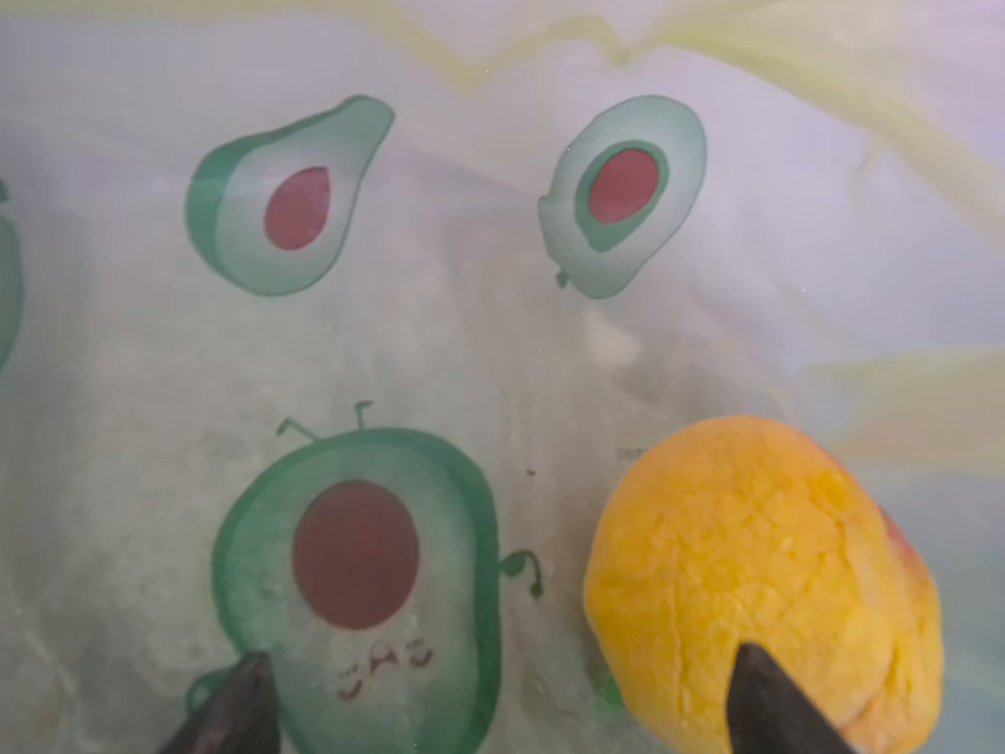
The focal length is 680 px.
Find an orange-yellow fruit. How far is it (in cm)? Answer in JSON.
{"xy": [748, 547], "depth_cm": 11.3}
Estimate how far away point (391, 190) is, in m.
0.192
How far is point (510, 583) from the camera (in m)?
0.150
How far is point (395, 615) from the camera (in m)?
0.138
